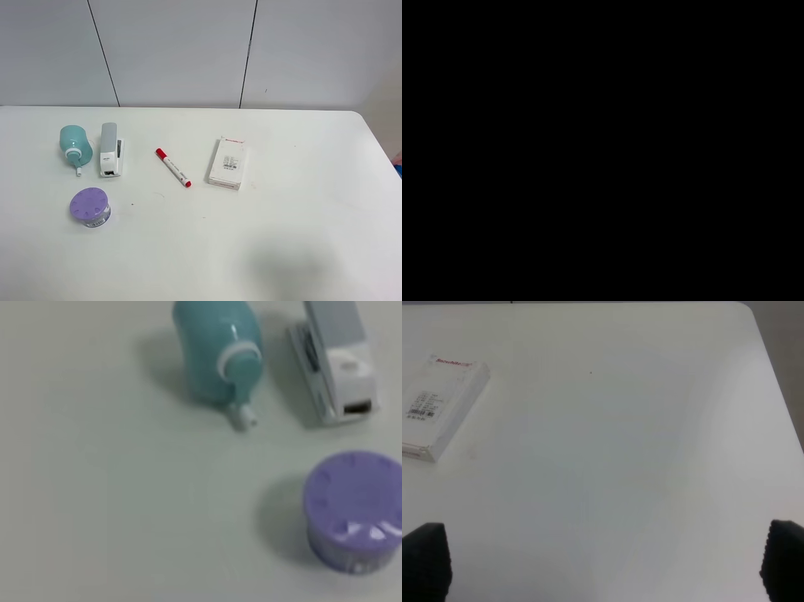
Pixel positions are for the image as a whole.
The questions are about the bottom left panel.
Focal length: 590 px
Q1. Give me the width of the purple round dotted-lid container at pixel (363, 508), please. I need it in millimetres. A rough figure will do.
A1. 72 millimeters.

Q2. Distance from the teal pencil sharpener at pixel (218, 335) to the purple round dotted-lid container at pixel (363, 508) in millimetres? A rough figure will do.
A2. 165 millimeters.

